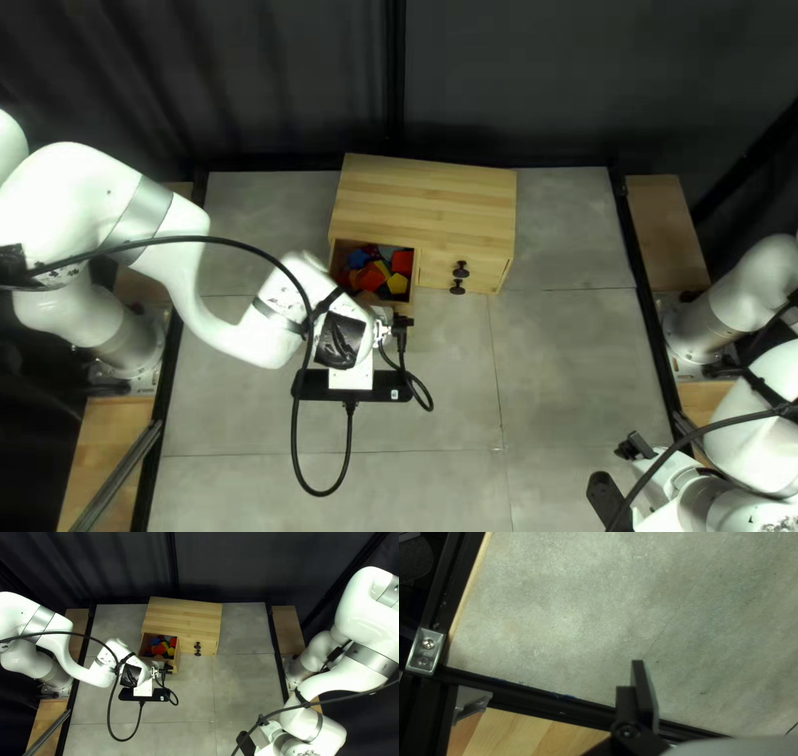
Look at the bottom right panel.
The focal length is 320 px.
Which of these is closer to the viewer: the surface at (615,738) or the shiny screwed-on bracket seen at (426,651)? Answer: surface at (615,738)
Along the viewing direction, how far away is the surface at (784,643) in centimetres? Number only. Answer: 36.6
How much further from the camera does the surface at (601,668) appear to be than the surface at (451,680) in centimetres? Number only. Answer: 5.8
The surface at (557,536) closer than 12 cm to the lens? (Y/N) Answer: N
